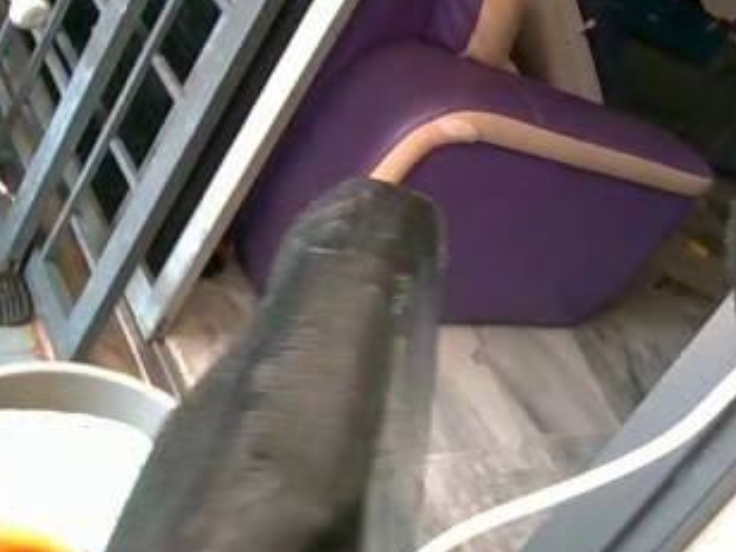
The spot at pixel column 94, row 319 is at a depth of 131.8 cm.
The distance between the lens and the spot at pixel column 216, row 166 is 134.4 cm.
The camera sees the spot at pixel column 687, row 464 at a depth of 67.6 cm.
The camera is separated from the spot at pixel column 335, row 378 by 6.7 cm.
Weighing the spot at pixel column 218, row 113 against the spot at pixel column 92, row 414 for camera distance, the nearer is the spot at pixel column 92, row 414.
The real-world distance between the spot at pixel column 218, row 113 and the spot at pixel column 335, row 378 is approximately 117.0 cm.
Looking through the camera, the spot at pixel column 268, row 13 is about 113.6 cm away.
